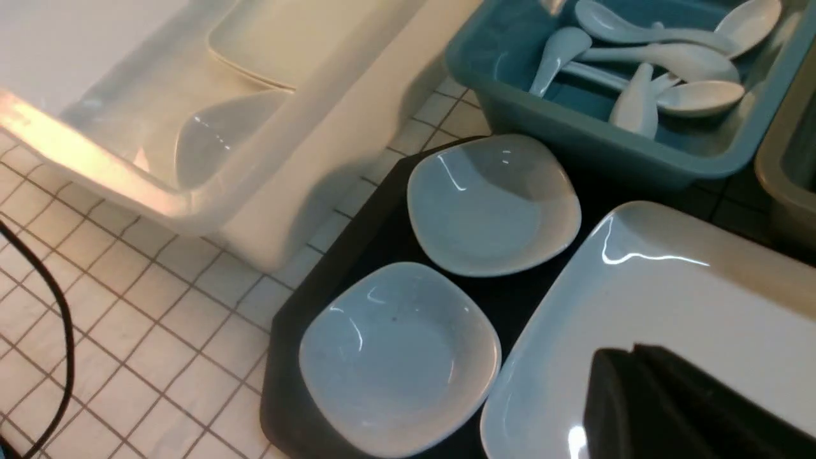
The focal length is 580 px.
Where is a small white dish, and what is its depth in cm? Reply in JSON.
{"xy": [400, 348], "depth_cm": 42.3}
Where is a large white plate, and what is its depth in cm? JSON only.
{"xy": [670, 284], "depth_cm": 42.1}
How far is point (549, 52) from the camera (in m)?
0.540
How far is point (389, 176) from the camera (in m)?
0.480
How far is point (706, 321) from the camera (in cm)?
40.4
